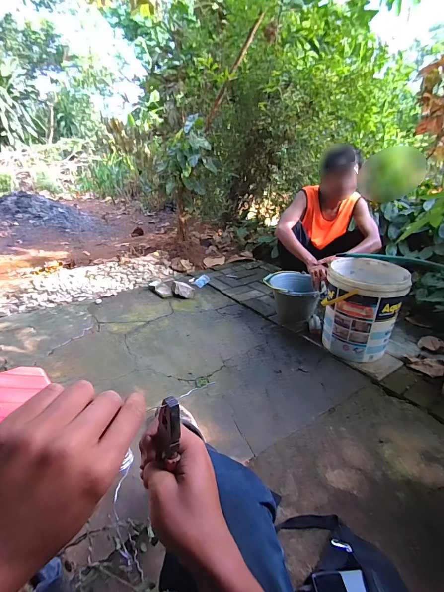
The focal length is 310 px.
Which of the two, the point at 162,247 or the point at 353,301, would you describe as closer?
the point at 353,301

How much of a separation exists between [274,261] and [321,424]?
160.5cm

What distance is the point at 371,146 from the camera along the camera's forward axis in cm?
233.0

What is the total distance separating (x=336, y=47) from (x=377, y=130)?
0.615 m

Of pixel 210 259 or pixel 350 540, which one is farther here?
pixel 210 259

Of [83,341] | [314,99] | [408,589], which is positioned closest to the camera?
[408,589]

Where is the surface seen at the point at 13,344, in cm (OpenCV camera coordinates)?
(-93.0, 21.6, 136.1)

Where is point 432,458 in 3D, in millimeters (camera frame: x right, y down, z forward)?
(621, 479, 903)

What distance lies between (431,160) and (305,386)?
5.675ft

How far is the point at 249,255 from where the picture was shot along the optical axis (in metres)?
2.599

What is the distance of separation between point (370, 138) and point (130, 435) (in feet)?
8.902

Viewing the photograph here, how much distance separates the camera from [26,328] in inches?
58.72

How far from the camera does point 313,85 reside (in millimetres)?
2286

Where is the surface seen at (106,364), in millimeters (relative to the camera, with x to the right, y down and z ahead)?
(-470, 278, 1243)

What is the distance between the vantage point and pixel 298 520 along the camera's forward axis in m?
0.727

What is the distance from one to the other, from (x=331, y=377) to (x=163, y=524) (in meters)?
1.090

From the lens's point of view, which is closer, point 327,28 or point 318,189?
point 318,189

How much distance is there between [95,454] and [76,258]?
8.773ft

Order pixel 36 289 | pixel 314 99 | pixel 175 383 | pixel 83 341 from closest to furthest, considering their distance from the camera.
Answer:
pixel 175 383, pixel 83 341, pixel 36 289, pixel 314 99

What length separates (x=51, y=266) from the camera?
229.7 cm

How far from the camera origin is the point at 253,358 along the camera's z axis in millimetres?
1331

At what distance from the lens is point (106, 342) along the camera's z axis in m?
1.394

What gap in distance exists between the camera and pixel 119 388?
1.134 metres
